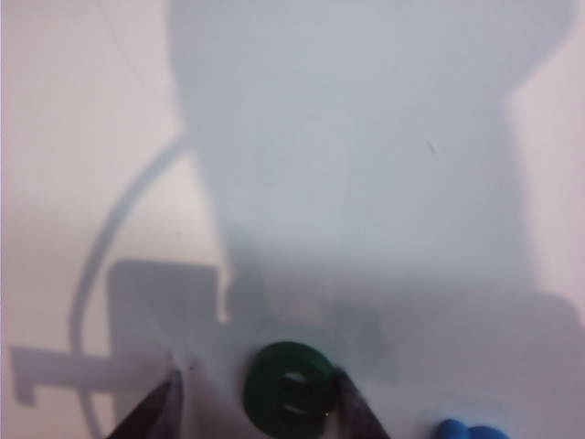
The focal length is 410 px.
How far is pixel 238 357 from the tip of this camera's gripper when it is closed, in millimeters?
11

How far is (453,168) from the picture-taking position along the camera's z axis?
88 millimetres

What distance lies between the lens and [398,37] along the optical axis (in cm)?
8.4

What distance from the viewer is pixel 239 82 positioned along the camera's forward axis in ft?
0.30

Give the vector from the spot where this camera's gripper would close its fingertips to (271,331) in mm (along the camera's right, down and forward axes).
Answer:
(2, -9, 6)

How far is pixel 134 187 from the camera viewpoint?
101mm

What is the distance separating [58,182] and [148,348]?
0.05 meters

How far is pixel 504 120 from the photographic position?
8.4 centimetres

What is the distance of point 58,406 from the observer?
0.12m

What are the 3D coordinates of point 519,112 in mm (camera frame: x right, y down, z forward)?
(44, -21, 84)

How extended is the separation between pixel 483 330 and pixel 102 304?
0.09 meters

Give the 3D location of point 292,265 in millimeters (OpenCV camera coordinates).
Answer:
(-1, 11, 98)

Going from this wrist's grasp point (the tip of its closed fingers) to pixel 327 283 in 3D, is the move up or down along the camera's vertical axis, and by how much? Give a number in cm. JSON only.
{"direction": "up", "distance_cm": 2.2}

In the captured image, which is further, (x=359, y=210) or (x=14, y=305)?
(x=14, y=305)

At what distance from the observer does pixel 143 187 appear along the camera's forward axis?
100 mm

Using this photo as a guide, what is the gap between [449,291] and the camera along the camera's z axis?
9.3cm

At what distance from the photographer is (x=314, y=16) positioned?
86 millimetres

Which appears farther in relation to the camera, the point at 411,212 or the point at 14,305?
the point at 14,305

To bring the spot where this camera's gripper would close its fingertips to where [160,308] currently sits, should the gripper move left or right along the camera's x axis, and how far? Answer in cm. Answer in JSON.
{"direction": "left", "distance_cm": 2.6}

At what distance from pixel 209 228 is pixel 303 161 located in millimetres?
28

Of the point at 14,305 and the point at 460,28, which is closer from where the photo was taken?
the point at 460,28

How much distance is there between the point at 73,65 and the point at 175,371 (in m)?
0.08

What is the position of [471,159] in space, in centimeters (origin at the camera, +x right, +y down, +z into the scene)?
(3.6, -1.2, 8.7)

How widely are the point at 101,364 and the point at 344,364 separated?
0.213ft

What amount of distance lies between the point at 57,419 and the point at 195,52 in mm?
108
